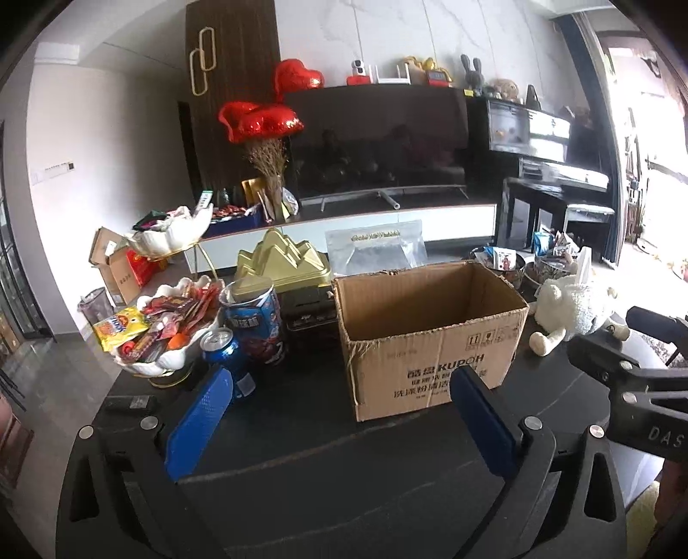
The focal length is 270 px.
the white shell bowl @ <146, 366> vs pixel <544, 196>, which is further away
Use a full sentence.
Looking at the white shell bowl @ <146, 366> and pixel <544, 196>, the one further back is pixel <544, 196>.
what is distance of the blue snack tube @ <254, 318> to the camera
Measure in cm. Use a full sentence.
The camera is separated from the blue snack tube @ <254, 318> by 39.8 cm.
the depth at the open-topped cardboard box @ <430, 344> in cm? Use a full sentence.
The distance between the lens and the open-topped cardboard box @ <430, 344> is 26.6 cm.
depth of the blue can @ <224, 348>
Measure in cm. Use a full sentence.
The distance from the camera to the blue can @ <224, 348> comes out to 34.2 cm.
